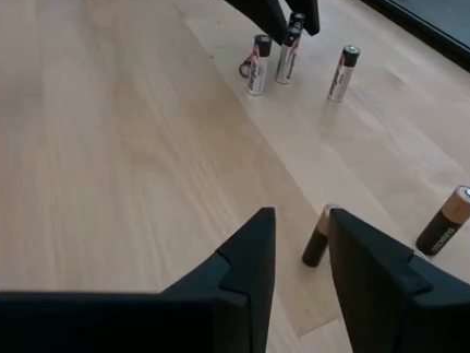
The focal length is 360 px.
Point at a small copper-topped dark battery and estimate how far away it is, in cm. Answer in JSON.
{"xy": [462, 203], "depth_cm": 17.6}
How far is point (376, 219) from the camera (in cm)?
21.9
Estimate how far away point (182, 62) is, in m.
0.311
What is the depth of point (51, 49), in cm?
29.0
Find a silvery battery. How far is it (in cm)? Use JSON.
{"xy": [351, 51], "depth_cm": 28.1}
